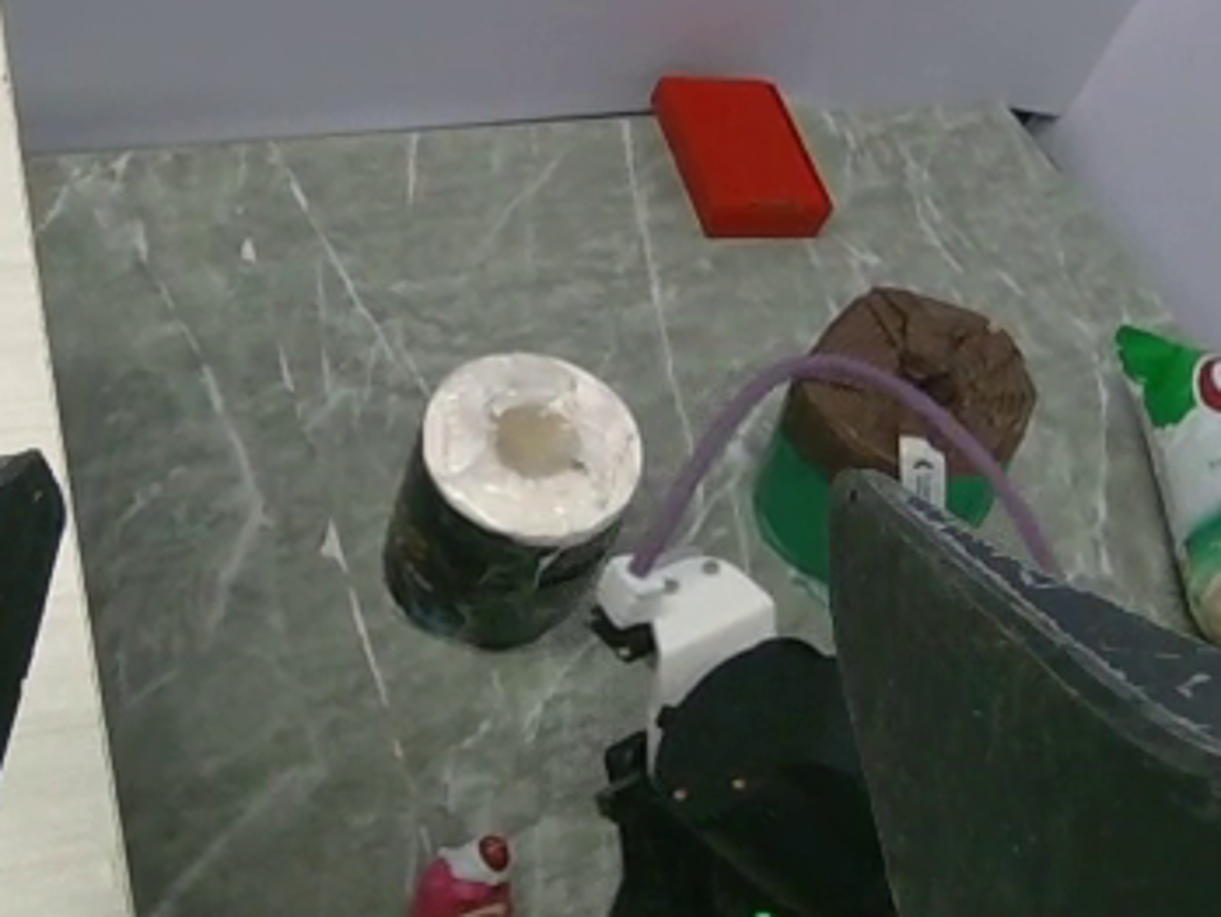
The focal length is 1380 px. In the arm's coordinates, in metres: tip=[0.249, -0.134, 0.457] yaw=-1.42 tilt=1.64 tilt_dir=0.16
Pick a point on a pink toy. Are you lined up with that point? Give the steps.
Pink toy: at (467, 915)
Going straight down, the gripper lands: below the image
Offset right in the image ≈ 0.091 m
Offset up in the image ≈ 0.107 m
Image right, in the arm's axes = (cos(yaw), sin(yaw)) = (cos(-1.42), sin(-1.42)) = (0.150, -0.989)
Image up, in the arm's axes = (-sin(yaw), cos(yaw)) = (0.989, 0.150)
Move = offset right · image right + offset up · image up = 0.091 · (0.150, -0.989) + 0.107 · (0.989, 0.150) = (0.119, -0.074) m
New position = tip + move = (0.249, -0.134) + (0.119, -0.074) = (0.368, -0.208) m
Distance to move = √(0.119² + (-0.074)²) = 0.140 m
Lined up (within 0.02 m)? 0.140 ≥ 0.02, so no
